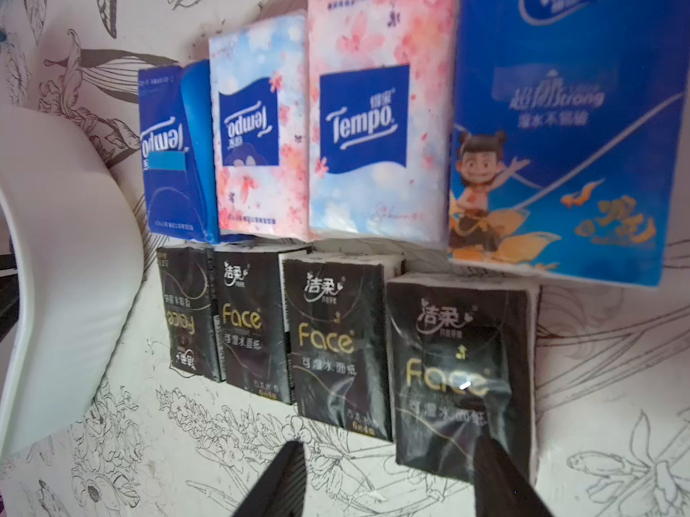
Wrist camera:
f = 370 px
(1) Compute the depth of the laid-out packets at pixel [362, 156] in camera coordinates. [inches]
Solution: Depth: 4.6 in.
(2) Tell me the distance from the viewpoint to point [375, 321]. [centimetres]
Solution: It's 13.0 cm away.
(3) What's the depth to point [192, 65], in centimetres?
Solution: Roughly 16.4 cm from the viewpoint.
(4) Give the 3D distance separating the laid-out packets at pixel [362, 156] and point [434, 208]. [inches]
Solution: That's roughly 1.1 in.
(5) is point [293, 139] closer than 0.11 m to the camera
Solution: no
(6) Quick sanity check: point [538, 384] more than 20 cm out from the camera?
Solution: no
